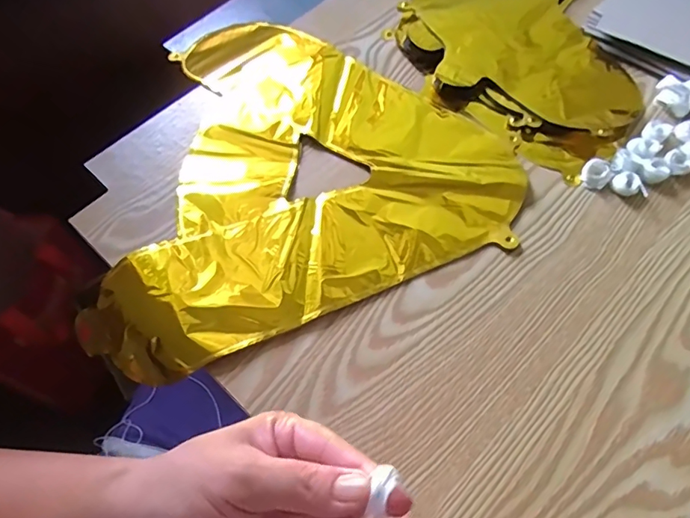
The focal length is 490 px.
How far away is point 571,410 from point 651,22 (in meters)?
0.421

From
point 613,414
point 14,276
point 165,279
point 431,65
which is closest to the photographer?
point 613,414

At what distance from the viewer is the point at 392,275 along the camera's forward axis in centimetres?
38.1

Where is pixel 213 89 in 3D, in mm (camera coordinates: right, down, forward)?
(-128, -163, 481)

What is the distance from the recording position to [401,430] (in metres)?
0.324

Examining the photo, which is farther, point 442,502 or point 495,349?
point 495,349

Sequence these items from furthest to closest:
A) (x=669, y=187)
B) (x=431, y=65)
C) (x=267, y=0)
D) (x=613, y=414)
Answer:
(x=267, y=0) → (x=431, y=65) → (x=669, y=187) → (x=613, y=414)

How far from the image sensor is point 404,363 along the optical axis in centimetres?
34.8

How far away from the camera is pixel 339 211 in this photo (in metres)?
0.407

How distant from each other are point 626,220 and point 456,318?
0.170 meters

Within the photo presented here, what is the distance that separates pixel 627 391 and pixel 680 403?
3.4cm

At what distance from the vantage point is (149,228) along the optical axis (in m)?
0.404

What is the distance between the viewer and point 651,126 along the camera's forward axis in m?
0.451

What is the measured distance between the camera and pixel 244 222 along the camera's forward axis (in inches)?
15.84

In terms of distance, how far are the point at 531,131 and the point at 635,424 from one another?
26.3 centimetres

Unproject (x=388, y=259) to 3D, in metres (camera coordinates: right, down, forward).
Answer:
(0.033, 0.001, 0.387)

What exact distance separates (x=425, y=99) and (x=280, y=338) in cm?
27.8

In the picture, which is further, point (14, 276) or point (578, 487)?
point (14, 276)

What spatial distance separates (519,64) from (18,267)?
32.88 inches

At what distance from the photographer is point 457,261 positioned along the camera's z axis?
390 millimetres

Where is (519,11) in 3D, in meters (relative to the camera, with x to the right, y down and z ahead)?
(0.179, -0.255, 0.533)

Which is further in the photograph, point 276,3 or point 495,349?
point 276,3

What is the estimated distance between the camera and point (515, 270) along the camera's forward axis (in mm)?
387
